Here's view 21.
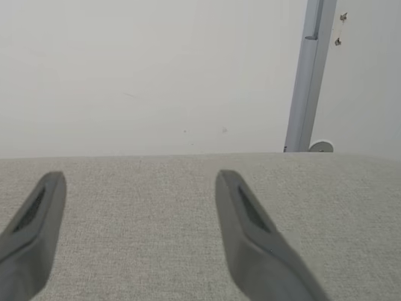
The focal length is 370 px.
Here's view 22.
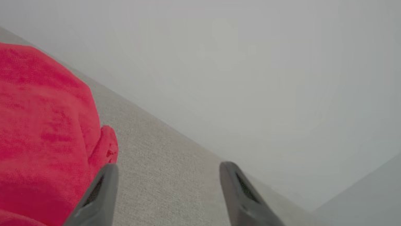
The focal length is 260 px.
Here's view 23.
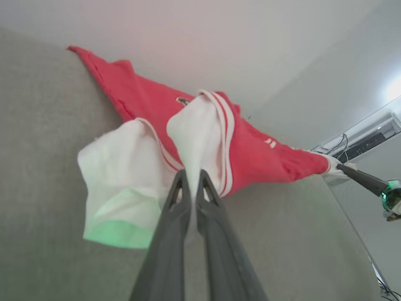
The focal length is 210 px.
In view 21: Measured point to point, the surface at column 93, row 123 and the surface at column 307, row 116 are 36 cm apart.
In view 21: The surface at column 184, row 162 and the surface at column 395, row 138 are 48 cm apart.
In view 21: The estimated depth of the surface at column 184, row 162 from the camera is 42 cm.
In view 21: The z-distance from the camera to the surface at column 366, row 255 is 32 cm.
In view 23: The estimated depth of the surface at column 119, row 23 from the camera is 32 cm.
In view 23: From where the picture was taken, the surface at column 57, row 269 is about 13 cm away.
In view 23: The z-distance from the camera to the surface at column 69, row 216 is 15 cm.
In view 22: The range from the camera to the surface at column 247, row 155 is 67 cm.
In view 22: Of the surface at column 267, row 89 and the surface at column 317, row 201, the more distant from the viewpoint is the surface at column 317, row 201.
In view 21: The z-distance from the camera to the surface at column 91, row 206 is 34 cm.
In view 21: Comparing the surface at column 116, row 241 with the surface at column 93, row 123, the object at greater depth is the surface at column 93, row 123.
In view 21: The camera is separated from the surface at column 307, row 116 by 66 cm.
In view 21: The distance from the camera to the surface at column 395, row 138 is 73 cm.
